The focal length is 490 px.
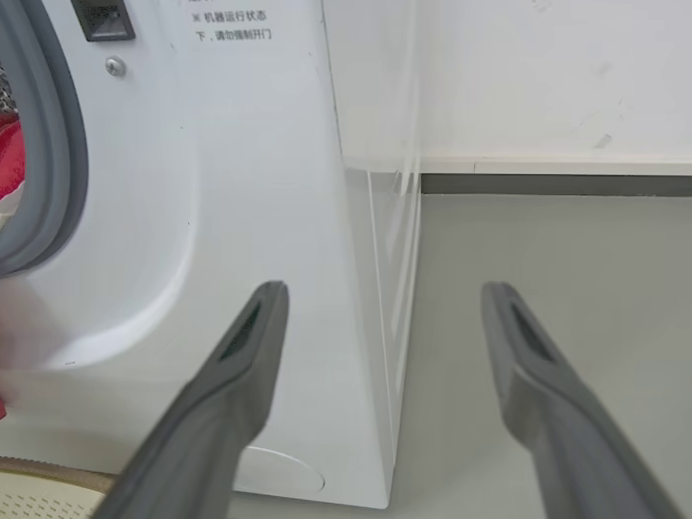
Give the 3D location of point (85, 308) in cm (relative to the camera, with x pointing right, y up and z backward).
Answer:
(-18.9, -3.5, -36.5)

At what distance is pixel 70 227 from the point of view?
31.5 cm

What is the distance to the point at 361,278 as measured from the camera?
0.281m

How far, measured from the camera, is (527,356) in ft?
0.289

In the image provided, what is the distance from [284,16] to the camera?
0.599 ft

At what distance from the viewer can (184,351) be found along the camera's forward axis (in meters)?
0.343

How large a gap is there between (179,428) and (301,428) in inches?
13.20

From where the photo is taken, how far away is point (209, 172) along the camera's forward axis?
0.773ft

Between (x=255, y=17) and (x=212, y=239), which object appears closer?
(x=255, y=17)

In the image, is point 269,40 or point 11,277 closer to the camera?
point 269,40

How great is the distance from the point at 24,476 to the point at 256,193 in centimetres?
37.4

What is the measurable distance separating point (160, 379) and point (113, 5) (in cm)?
25.7

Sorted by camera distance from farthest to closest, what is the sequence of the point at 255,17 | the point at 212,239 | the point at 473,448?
the point at 473,448 → the point at 212,239 → the point at 255,17

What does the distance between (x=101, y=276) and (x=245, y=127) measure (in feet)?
0.609

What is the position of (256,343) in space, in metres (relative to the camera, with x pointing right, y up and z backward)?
(-0.017, -0.015, -0.092)

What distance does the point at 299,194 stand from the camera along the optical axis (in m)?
0.236

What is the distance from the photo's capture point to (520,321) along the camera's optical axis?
96 mm

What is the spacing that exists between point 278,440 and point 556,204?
26.44 inches

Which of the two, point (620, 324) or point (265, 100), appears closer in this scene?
point (265, 100)

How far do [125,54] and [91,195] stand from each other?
9.8 centimetres

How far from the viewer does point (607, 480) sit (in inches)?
2.56

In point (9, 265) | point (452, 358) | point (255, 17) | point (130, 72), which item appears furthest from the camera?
point (452, 358)

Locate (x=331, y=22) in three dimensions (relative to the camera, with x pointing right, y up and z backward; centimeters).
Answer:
(-0.6, 9.2, -19.2)
